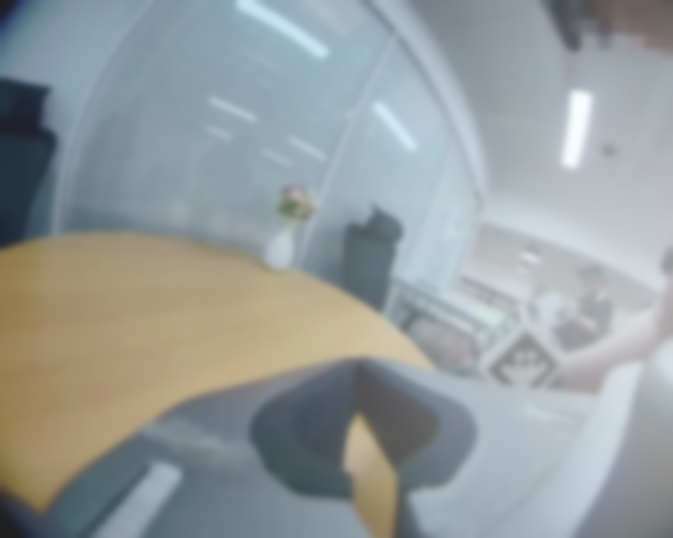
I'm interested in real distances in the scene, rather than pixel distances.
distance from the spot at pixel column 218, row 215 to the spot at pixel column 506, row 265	4.88m.
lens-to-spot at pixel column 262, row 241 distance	0.85m.
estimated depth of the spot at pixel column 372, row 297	1.10m.
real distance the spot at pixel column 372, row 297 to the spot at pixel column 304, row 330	0.79m.
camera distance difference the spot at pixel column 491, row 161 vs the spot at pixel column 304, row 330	1.94m.
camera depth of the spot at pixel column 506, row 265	3.17m.
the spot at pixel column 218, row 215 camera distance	0.69m.
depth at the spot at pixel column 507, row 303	2.67m.
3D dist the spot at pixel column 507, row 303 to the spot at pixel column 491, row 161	2.61m.
